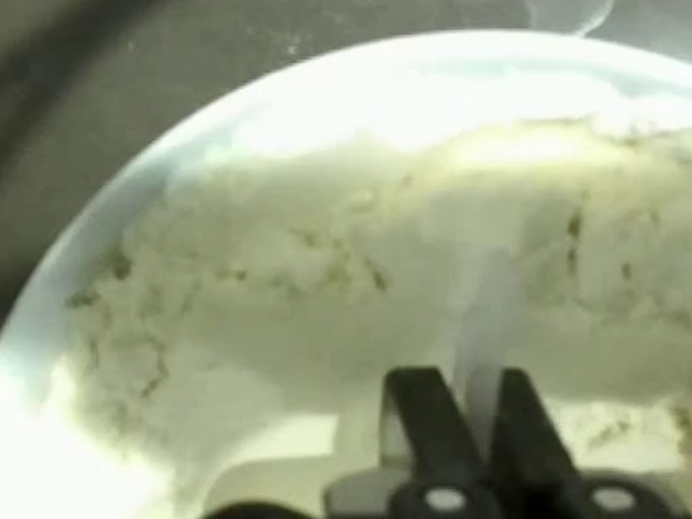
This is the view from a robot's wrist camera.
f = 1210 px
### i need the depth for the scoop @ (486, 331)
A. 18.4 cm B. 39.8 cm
A. 18.4 cm

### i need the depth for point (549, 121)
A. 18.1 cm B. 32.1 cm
A. 18.1 cm

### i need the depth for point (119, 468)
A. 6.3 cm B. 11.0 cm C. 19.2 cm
C. 19.2 cm

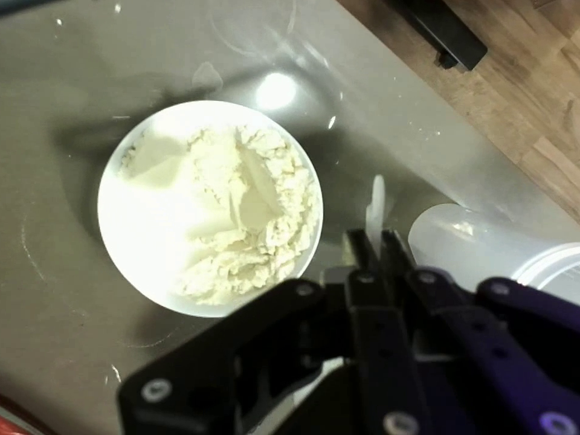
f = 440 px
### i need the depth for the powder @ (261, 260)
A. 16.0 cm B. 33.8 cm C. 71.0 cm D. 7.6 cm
B. 33.8 cm

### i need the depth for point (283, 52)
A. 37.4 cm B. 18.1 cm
A. 37.4 cm

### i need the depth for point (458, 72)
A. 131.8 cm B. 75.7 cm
A. 131.8 cm

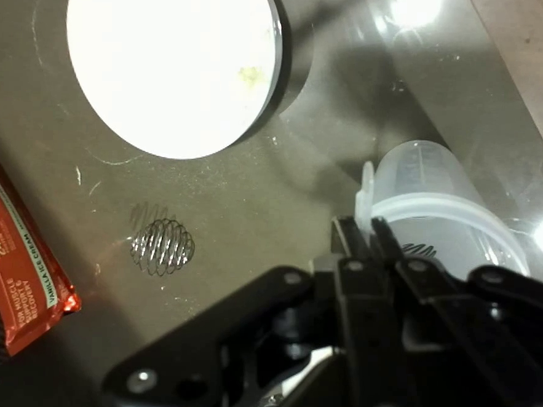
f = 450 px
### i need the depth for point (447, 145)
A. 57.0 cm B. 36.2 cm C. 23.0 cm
B. 36.2 cm

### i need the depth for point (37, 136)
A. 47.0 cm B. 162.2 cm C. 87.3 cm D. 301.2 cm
A. 47.0 cm

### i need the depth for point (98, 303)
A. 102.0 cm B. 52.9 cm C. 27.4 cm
B. 52.9 cm

